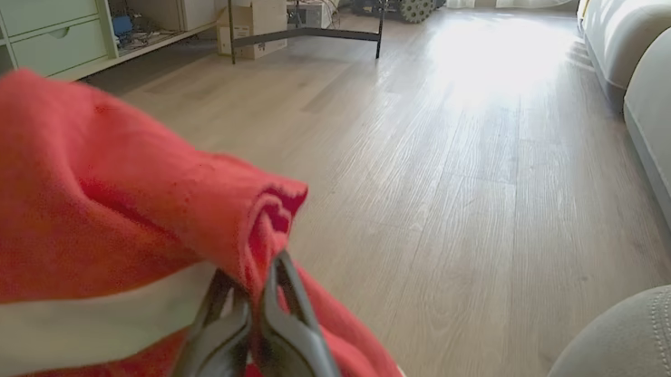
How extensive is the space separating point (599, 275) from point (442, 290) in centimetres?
31.0

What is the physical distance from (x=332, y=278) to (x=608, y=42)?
1501 mm

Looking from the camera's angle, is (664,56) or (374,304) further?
(664,56)

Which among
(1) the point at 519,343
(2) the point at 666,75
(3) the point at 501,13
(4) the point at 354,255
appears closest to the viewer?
(1) the point at 519,343

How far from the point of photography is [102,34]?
1664mm

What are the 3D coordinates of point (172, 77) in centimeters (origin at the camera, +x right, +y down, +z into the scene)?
(-77.8, -53.4, 207.1)

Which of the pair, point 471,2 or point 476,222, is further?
point 471,2

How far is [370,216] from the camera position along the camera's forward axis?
43.74 inches

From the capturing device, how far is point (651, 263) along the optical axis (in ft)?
3.31

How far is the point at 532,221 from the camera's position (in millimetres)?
1121

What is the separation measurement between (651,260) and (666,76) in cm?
50.6

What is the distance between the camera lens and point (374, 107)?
176.2 cm

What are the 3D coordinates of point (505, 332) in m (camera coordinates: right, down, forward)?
(0.279, 0.242, 0.821)

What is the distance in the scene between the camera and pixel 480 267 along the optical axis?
38.07 inches

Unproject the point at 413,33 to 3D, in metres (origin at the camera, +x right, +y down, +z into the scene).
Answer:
(0.464, -0.959, 2.918)

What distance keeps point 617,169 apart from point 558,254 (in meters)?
0.49

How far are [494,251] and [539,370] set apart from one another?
0.990 feet

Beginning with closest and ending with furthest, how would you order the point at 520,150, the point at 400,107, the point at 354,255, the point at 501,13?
the point at 354,255
the point at 520,150
the point at 400,107
the point at 501,13

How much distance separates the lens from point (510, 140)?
1.52 m

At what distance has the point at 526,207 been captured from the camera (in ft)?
3.87

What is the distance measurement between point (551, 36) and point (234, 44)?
1.80 m

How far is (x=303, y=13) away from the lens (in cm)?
279.7

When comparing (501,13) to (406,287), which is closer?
(406,287)
